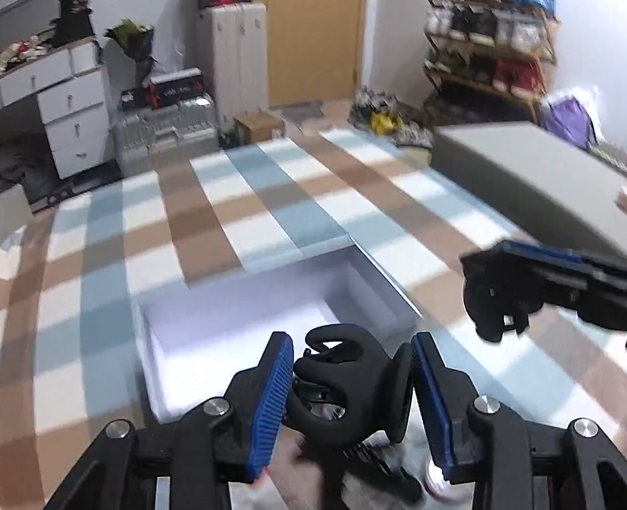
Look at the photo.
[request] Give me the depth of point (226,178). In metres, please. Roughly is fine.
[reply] roughly 0.51 metres
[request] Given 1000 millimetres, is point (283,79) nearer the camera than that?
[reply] no
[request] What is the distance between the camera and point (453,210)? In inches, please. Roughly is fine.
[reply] roughly 17 inches
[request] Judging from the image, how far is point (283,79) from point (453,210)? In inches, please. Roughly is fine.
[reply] roughly 81 inches
